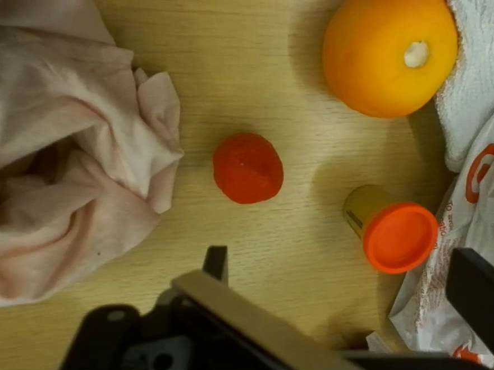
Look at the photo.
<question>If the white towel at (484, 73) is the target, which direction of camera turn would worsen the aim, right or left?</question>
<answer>left</answer>
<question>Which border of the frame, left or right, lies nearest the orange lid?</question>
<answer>right</answer>
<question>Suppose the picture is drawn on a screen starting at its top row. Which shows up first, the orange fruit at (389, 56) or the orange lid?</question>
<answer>the orange fruit</answer>
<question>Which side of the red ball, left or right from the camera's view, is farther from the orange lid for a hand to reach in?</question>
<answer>left</answer>
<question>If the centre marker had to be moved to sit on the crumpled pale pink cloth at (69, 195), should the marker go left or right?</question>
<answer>left</answer>
